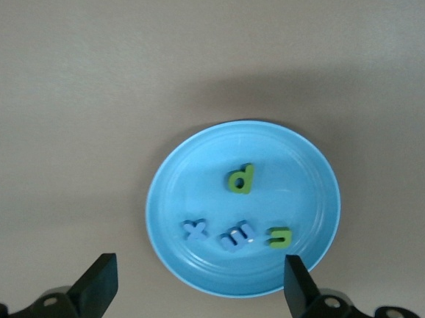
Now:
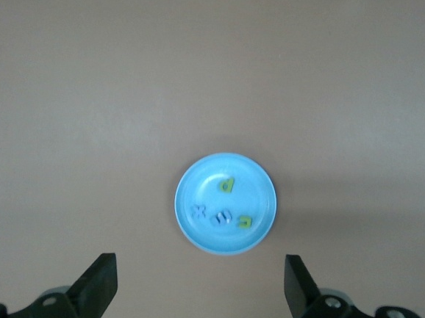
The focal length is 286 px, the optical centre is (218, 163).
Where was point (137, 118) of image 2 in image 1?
[38, 66]
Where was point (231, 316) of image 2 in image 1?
out of view
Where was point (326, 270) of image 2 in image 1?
[418, 290]
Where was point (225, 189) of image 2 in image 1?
[239, 186]
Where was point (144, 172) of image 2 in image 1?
[81, 174]
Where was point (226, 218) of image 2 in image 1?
[246, 236]
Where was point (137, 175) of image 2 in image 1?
[70, 181]
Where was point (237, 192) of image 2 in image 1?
[261, 187]
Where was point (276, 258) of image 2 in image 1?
[335, 283]
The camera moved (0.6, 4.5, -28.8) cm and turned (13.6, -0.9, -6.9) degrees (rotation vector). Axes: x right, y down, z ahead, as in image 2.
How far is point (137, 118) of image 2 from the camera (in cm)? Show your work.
Match in image 1: (38, 66)
Lens distortion: small
Without the rotation = (38, 66) rotated by (-13.6, 0.9, 6.9) degrees = (62, 119)
Shift in x = 62 - 137 = -75 px
Pixels from centre = 62 - 218 = -156 px
Depth = (focal length * move right - pixels from centre * move ahead) / shift = (286 * 0.6 - (-156) * (-28.8)) / (-75) = (171.6 - 4492.8) / (-75) = -4321.2 / (-75) = 57.6 cm
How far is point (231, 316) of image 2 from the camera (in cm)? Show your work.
Match in image 1: out of view, so can't triangulate
Depth by eye ≈ 59.1 cm
